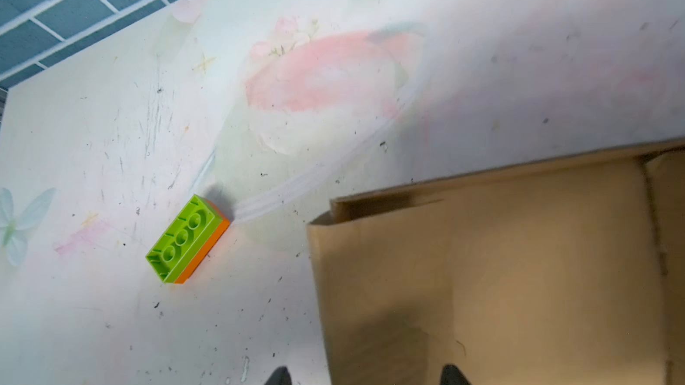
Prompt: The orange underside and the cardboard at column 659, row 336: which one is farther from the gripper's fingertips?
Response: The orange underside.

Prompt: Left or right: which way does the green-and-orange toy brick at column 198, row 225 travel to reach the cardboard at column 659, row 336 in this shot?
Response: Right.

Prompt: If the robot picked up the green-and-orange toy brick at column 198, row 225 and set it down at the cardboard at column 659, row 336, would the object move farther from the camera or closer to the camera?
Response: Closer.

